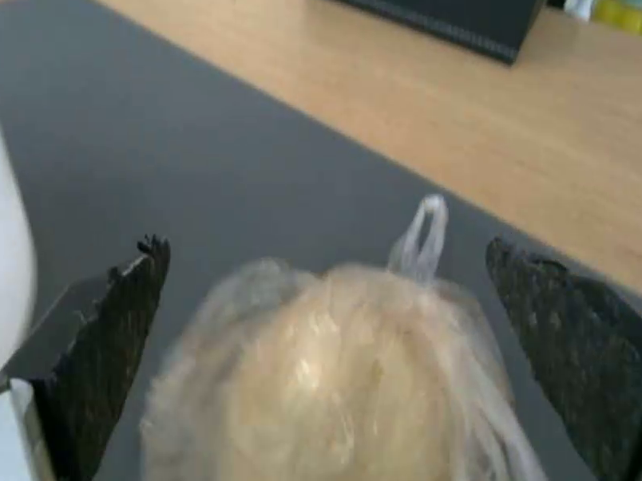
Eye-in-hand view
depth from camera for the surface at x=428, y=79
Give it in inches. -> 11.7 inches
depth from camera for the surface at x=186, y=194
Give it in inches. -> 8.5 inches
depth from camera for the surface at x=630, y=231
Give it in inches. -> 8.5 inches
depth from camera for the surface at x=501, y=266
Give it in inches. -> 4.8 inches
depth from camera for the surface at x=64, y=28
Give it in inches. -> 12.4 inches
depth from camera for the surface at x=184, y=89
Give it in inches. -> 10.7 inches
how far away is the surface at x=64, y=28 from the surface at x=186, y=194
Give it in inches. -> 8.2 inches
